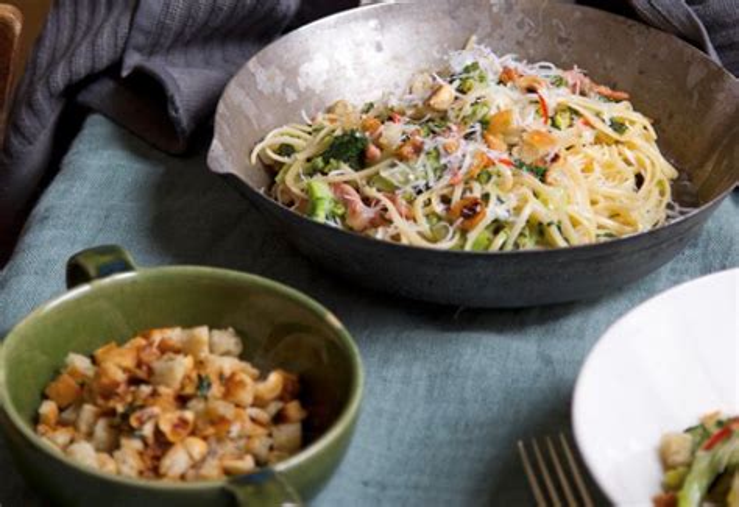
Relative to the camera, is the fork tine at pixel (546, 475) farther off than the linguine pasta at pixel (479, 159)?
No.
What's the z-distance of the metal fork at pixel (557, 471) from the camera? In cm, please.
75.8cm.
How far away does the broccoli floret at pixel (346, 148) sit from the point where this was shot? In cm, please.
92.6cm.
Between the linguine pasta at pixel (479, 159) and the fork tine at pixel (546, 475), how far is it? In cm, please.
19.9cm.
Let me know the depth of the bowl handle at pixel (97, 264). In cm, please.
77.4cm.
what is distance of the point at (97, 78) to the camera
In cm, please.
105.7cm.
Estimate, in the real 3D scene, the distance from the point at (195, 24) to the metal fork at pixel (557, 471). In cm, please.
41.1cm.
